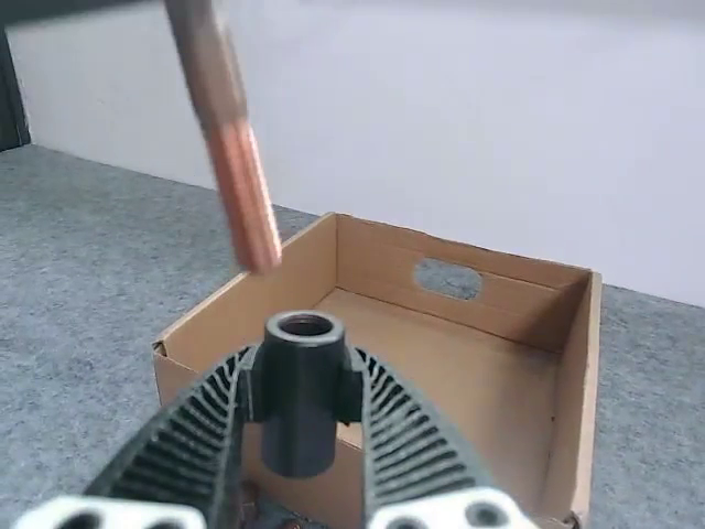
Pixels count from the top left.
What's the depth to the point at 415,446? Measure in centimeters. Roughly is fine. 9 cm
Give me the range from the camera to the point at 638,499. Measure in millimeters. 251 mm
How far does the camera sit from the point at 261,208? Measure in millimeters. 96 mm
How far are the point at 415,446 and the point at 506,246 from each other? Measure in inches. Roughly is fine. 16 in
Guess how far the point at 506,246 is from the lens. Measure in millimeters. 464 mm
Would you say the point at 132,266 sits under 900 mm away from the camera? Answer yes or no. Yes
